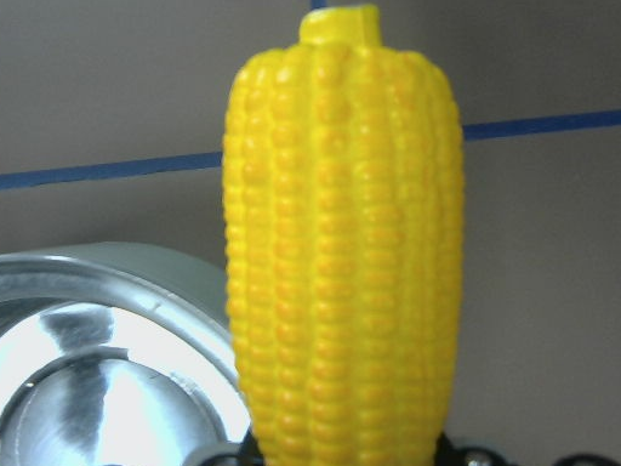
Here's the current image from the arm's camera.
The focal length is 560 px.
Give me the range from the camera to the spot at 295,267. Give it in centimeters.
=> 10.5 centimeters
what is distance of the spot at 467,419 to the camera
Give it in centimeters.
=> 35.5 centimeters
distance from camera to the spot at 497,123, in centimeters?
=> 35.8 centimeters
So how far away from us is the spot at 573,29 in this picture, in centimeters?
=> 35.8 centimeters
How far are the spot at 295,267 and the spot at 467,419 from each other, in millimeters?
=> 291 millimeters
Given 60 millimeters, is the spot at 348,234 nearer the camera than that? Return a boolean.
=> False
